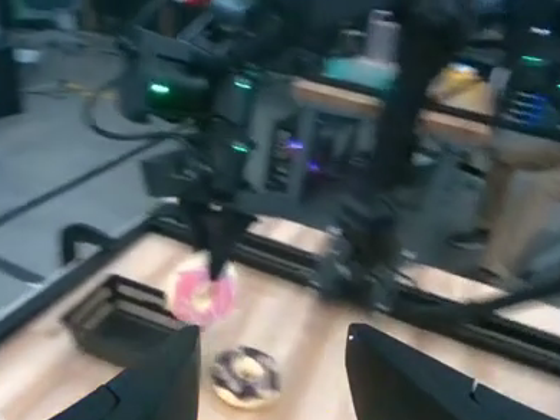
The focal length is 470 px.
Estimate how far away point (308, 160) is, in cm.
209.9
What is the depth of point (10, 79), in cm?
372.8
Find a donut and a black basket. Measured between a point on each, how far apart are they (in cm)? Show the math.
Donut: at (244, 373), depth ≈ 55.2 cm
Black basket: at (121, 322), depth ≈ 63.1 cm
Difference in the image plane ≈ 17.3 cm
Depth difference = 63.1 - 55.2 = 7.9 cm
Distance = √(difference in the image plane² + depth difference²) = √(17.3² + 7.9²) = 19.0 cm
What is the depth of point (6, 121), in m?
3.685
